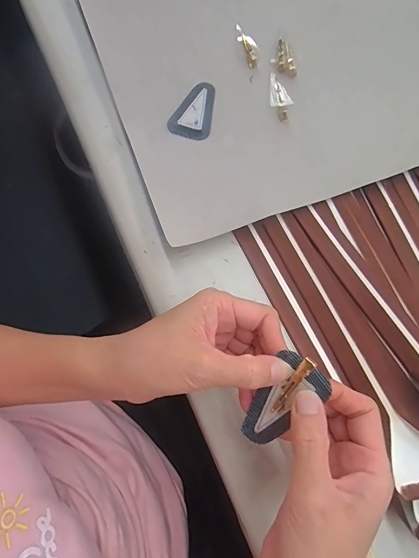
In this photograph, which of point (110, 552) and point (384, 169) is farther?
point (384, 169)

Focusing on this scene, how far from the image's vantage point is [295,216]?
33.7 cm

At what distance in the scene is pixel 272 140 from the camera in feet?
1.193

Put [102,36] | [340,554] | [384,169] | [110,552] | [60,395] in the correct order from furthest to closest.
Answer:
1. [102,36]
2. [384,169]
3. [110,552]
4. [60,395]
5. [340,554]

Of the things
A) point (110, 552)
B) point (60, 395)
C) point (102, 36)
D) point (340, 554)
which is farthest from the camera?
point (102, 36)

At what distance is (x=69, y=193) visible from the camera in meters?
1.550

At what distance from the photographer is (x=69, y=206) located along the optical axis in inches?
63.49

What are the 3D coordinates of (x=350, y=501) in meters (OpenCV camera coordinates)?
(0.080, 0.126, 0.206)

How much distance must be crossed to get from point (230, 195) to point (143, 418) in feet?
1.128

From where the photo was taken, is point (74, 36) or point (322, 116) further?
point (74, 36)

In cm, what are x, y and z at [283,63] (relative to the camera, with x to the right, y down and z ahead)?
(7.9, -22.8, 38.6)

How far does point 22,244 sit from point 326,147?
1.553 meters

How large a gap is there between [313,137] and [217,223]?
0.136 meters

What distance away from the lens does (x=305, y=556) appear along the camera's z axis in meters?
0.190

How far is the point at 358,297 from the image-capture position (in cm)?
31.9

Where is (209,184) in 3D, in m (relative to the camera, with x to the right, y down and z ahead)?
(0.000, -0.090, 0.345)

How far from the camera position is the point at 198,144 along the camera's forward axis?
36.2 cm

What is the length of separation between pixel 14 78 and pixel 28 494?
1.373 meters

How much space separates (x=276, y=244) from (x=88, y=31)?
1.055 ft

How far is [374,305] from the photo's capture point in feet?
1.040

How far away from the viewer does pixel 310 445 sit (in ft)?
0.660

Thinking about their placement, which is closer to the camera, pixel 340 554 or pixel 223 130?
pixel 340 554

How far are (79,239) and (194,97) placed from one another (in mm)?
1429
